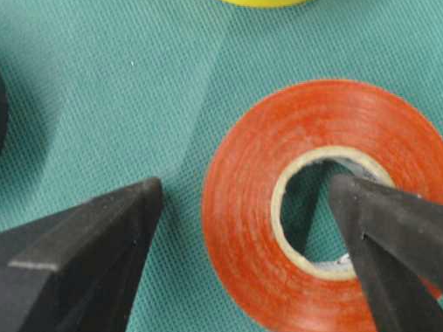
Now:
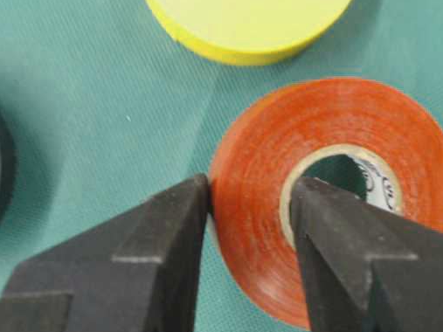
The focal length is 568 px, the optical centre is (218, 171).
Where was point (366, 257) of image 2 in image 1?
on the gripper
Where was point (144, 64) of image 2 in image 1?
[150, 4]
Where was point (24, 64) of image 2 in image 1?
[19, 2]
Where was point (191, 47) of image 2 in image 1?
out of view
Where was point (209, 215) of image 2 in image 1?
moved
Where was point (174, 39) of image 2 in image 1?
out of view
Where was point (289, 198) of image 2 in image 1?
moved
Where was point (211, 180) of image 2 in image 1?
moved
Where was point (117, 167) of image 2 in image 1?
[119, 116]
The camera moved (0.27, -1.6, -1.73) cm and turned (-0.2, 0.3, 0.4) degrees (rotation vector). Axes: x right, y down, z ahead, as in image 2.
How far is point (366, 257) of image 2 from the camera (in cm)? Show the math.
In image 1: it moves with the camera, so can't triangulate
Depth by eye ≈ 9.1 cm
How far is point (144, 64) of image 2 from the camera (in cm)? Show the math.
In image 1: (150, 4)
Lens distortion: small
Without the rotation = (150, 4) rotated by (0.2, -0.3, -0.4) degrees = (146, 2)
Shift in y = 2 − 64 = -62 px
Pixels from centre = 2 − 171 = -169 px
Depth = (focal length × move down − pixels from centre × move ahead) ÷ shift = (568 × (-1.6) − (-169) × (-1.73)) ÷ (-62) = (-908.8 − 292.37) ÷ (-62) = -1201.17 ÷ (-62) = 19.4 cm
